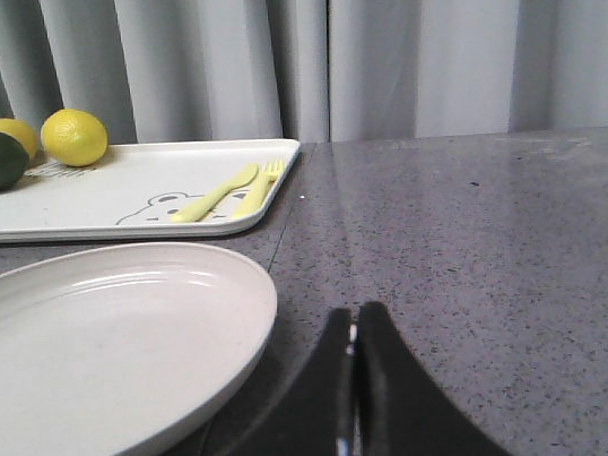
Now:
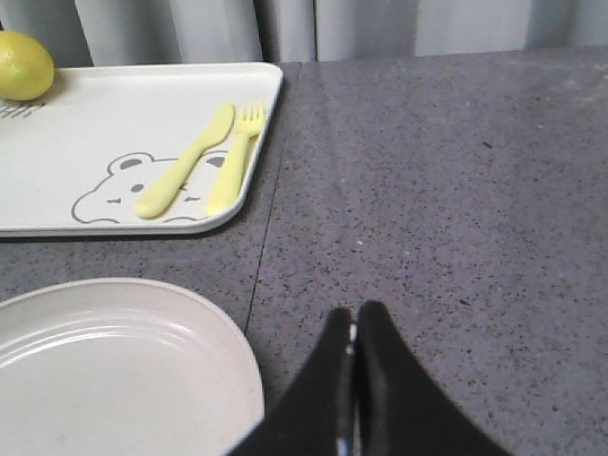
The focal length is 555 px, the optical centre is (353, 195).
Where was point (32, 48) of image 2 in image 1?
[92, 121]
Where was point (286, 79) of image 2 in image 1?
[303, 151]
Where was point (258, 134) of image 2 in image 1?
[276, 178]
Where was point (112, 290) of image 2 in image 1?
[152, 254]
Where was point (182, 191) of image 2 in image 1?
[211, 212]
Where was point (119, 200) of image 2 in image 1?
[157, 218]
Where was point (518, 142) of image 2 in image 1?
[501, 181]
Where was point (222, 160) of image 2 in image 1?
[245, 195]
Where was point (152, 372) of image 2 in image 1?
[181, 312]
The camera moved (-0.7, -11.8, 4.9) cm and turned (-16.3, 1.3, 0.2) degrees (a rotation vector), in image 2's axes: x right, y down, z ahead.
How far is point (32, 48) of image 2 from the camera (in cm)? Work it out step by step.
Match in image 1: (92, 121)
Lens distortion: small
Corrected for the turn = (92, 121) rotated by (16.3, -1.3, -0.2) degrees = (53, -52)
Shift in y = -52 - 48 = -100 px
Pixels from centre = -52 - 195 = -247 px
Depth = (focal length * move down - pixels from centre * move ahead) / shift = (555 * (-11.8) - (-247) * 4.9) / (-100) = (-6549 - (-1210.3)) / (-100) = -5338.7 / (-100) = 53.4 cm
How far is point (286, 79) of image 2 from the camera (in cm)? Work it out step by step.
Match in image 1: (303, 151)
Lens distortion: small
Corrected for the turn = (303, 151) rotated by (16.3, -1.3, -0.2) degrees = (286, -16)
Shift in y = -16 - 79 = -95 px
Pixels from centre = -16 - 195 = -211 px
Depth = (focal length * move down - pixels from centre * move ahead) / shift = (555 * (-11.8) - (-211) * 4.9) / (-95) = (-6549 - (-1033.9)) / (-95) = -5515.1 / (-95) = 58.1 cm
